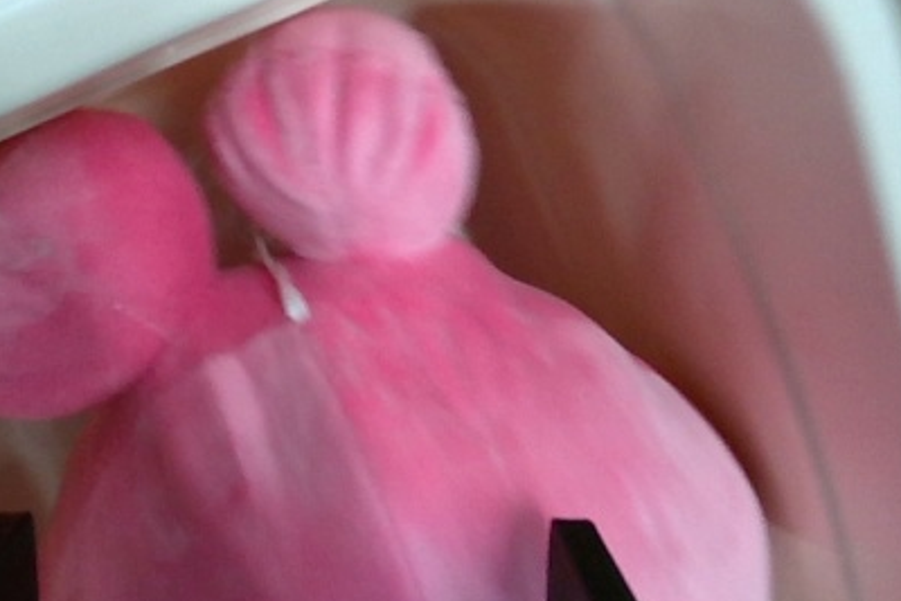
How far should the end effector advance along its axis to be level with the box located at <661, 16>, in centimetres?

1.8 cm.

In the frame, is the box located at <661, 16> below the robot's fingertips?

No.

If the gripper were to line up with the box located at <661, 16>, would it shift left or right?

Right.

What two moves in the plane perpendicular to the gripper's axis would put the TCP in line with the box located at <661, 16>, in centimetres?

Right by 7.0 cm, then up by 9.9 cm.

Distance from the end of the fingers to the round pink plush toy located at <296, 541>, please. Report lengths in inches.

0.6 in.

